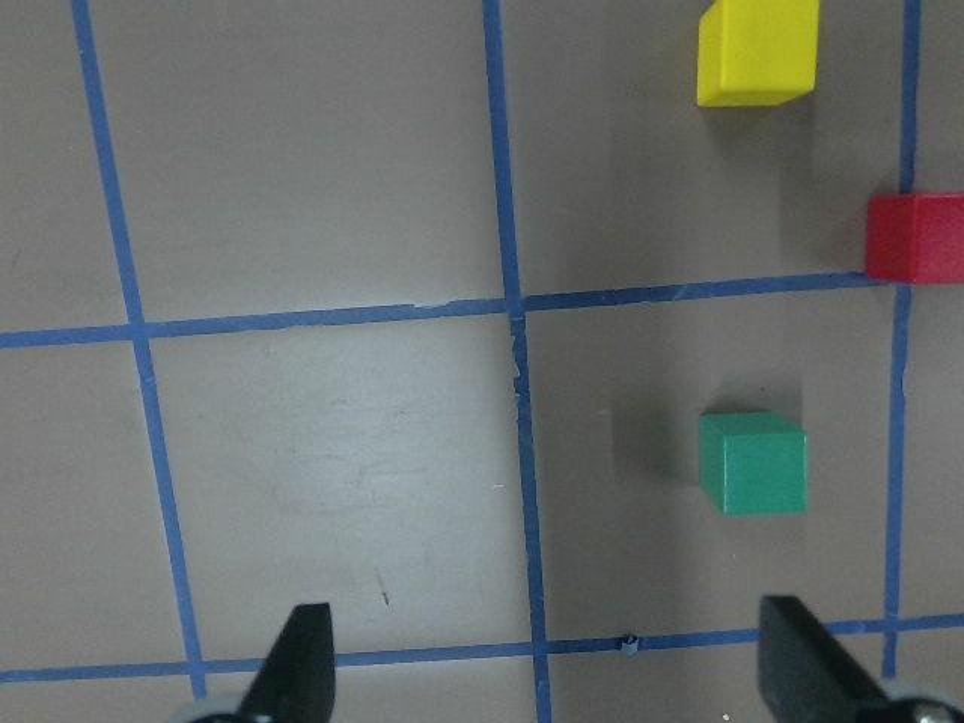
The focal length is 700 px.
### I need to point straight at the yellow cube at <758, 44>. How much left/right, how much up/down? I need it in cm.
Adjust 13 centimetres right and 20 centimetres up.

### how much further does the gripper need to advance to be level with the yellow cube at <758, 44>
I need it in cm.
23 centimetres from the fingertips.

### what's the in-plane offset to the red block at <915, 229> from the tool tip's line
I need it in cm.
22 centimetres right and 11 centimetres up should do it.

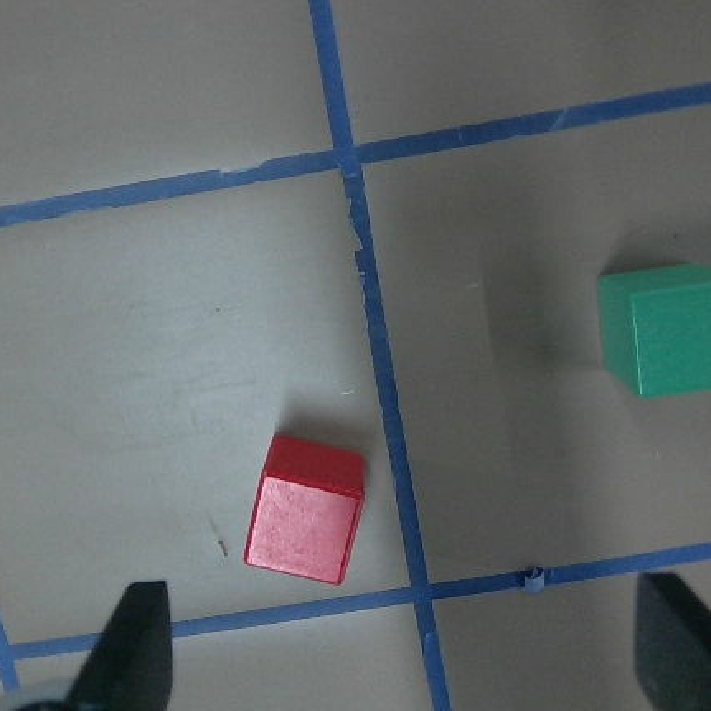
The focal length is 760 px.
### how much further does the gripper need to advance to be level with the red block at <309, 495>
I need it in cm.
19 centimetres from the fingertips.

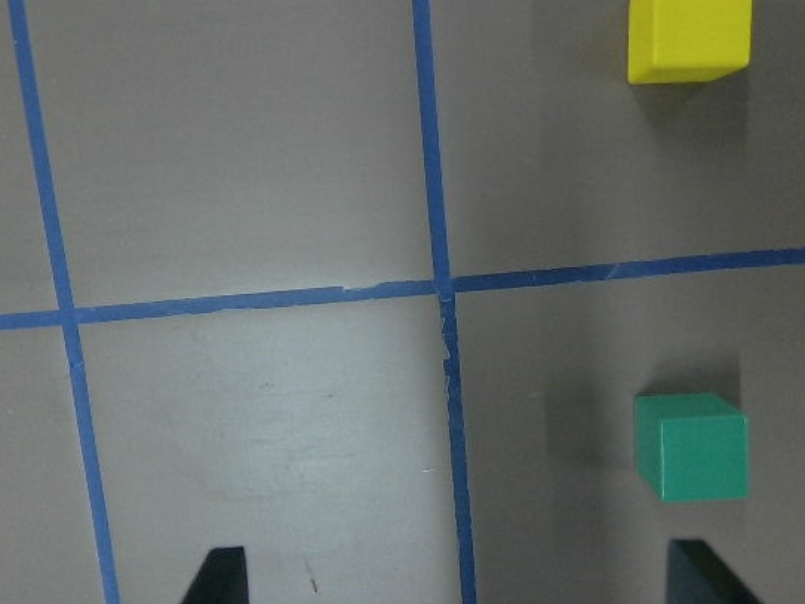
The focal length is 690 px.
### how much further does the gripper need to advance to be level with the yellow cube at <688, 12>
I need it in cm.
21 centimetres from the fingertips.

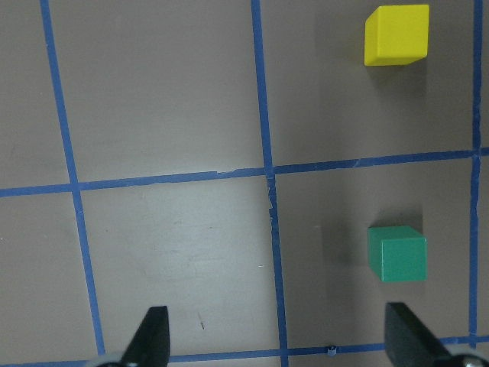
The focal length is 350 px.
### how much further does the gripper need to advance to be level with the yellow cube at <396, 28>
I need it in cm.
21 centimetres from the fingertips.

